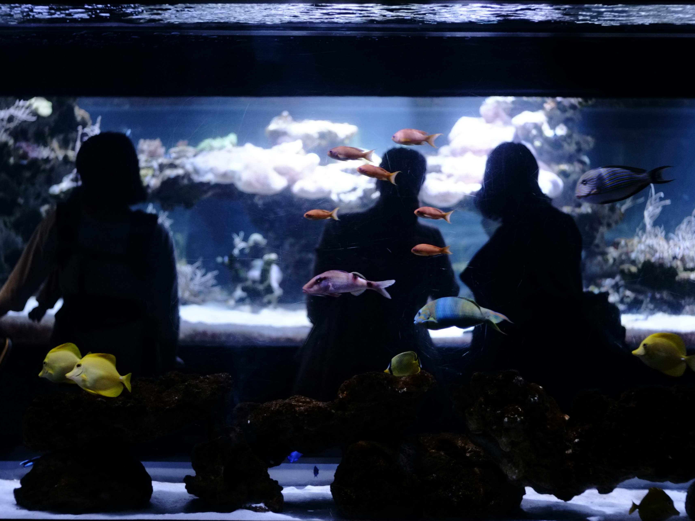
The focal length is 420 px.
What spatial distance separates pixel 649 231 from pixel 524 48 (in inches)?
77.9

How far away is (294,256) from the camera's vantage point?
3.72 meters

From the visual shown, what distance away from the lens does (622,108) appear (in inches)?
154

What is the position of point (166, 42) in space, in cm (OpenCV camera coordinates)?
(-161, -194, 375)

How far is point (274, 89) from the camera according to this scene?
3823 mm

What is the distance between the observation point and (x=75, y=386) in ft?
12.2

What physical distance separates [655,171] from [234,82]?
3586mm

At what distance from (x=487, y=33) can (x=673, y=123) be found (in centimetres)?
193

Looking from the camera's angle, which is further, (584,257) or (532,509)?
(584,257)

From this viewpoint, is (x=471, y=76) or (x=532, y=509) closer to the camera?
(x=532, y=509)

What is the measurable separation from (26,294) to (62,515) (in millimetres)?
2041

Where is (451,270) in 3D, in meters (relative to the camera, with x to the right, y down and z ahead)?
(0.91, 0.09, 3.75)

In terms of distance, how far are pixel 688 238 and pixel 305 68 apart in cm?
377

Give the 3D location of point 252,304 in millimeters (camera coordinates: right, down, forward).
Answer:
(-846, 391, 3746)

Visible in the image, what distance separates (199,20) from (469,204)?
274 cm

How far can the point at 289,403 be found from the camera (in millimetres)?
3047

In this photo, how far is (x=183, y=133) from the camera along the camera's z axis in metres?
3.83

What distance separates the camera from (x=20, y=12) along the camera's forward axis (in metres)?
3.35

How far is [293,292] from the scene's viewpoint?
3.74 metres

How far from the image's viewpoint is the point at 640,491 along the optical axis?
130 inches
